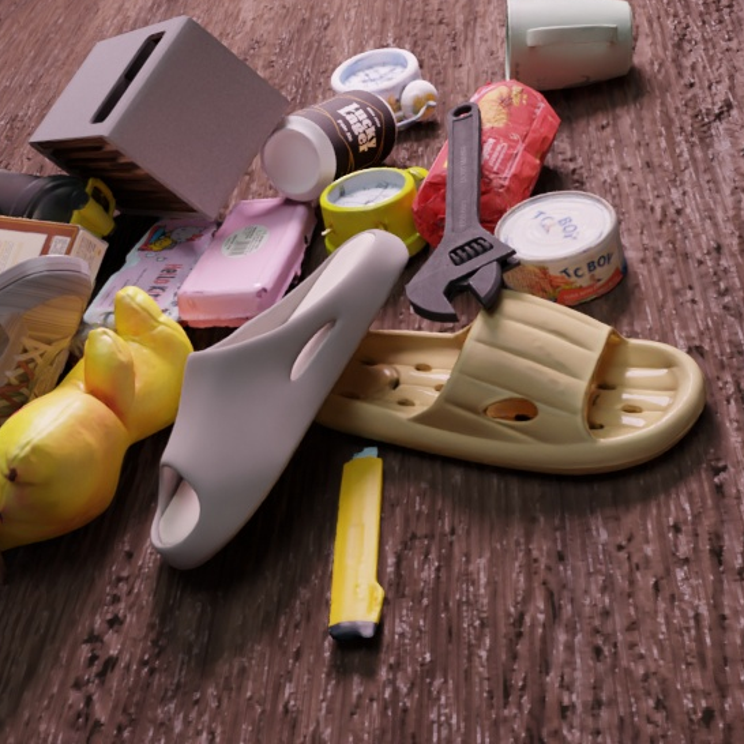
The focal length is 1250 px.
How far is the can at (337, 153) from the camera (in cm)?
105.8
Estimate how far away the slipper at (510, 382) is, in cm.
77.8
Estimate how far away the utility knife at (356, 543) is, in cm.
73.3
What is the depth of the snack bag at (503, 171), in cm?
96.9
